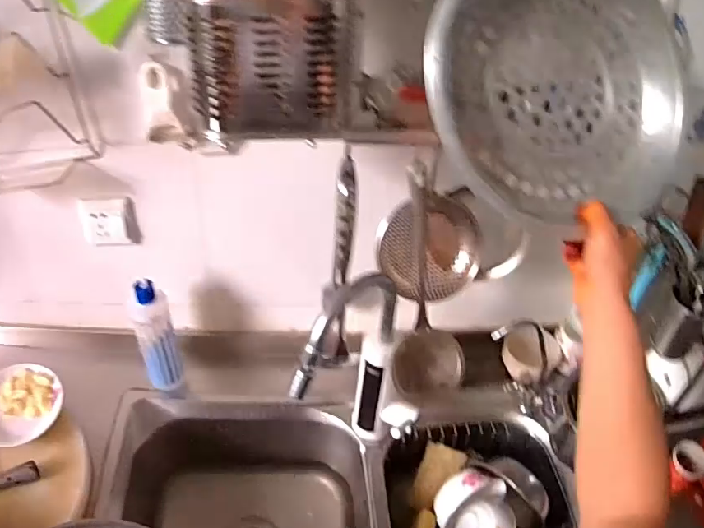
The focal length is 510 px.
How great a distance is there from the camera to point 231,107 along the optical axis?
1.493 ft

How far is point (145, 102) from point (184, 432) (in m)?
0.558

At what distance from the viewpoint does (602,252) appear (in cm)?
40.2

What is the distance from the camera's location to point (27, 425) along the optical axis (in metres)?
0.661

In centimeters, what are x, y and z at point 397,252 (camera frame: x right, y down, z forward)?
(5.8, -1.4, 63.2)

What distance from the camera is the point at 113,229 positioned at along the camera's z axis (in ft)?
2.386

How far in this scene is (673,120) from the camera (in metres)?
0.429

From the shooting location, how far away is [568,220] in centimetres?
46.7

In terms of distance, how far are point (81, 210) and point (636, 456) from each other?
771mm

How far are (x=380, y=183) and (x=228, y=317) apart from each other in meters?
0.421

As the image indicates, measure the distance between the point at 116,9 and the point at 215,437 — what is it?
2.341 feet

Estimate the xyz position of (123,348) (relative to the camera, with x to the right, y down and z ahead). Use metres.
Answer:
(-0.393, 0.149, 0.804)

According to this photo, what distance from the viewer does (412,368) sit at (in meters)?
0.670

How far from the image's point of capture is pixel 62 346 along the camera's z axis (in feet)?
2.569

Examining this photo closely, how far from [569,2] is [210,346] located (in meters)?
0.795

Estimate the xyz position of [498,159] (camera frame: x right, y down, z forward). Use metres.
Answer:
(0.139, -0.097, 0.454)

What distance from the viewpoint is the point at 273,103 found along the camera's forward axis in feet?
1.482
